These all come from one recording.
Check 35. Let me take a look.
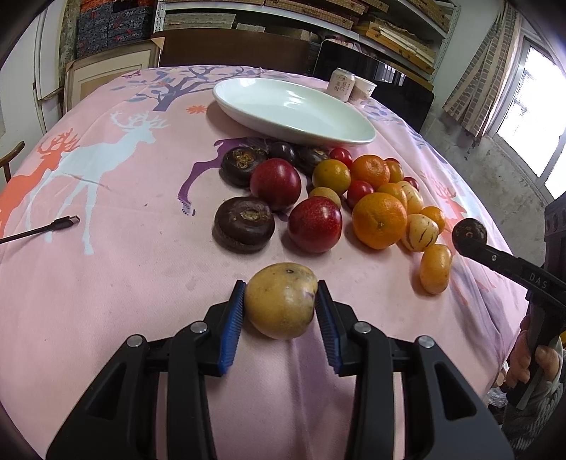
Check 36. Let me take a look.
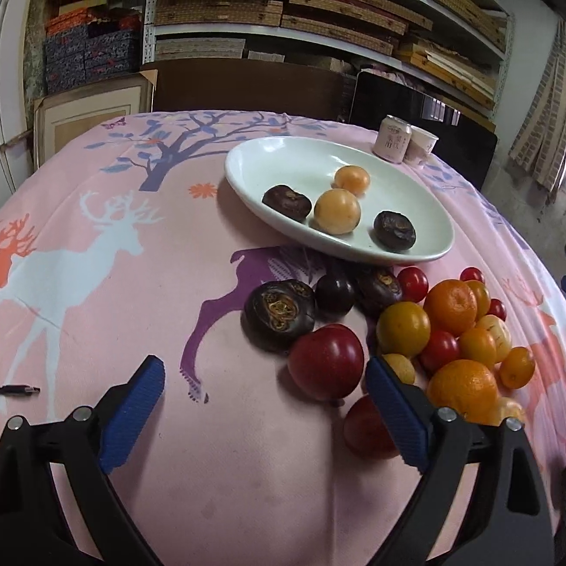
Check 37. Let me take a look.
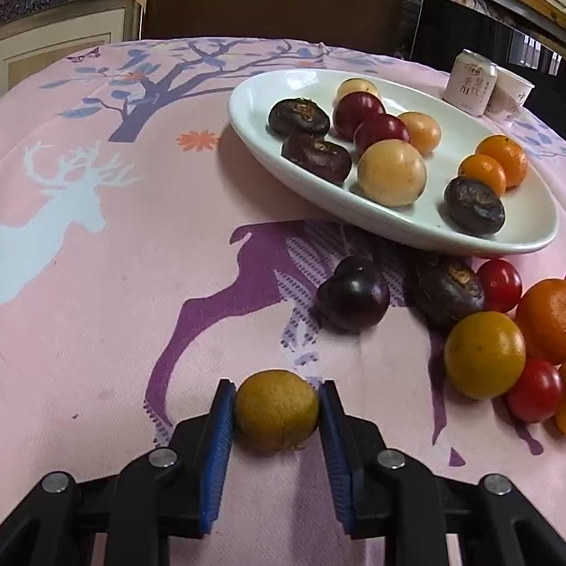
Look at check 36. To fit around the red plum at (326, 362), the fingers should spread four centimetres.
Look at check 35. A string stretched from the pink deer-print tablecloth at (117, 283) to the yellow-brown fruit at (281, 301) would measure ten centimetres.
